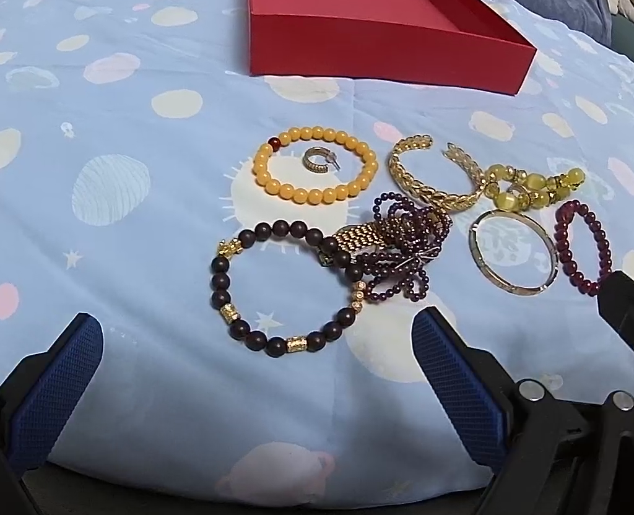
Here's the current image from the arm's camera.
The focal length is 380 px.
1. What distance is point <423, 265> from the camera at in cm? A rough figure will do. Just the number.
18
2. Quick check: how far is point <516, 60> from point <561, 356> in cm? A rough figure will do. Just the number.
23
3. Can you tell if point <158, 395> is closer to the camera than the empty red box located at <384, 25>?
yes
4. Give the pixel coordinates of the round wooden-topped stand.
not in view
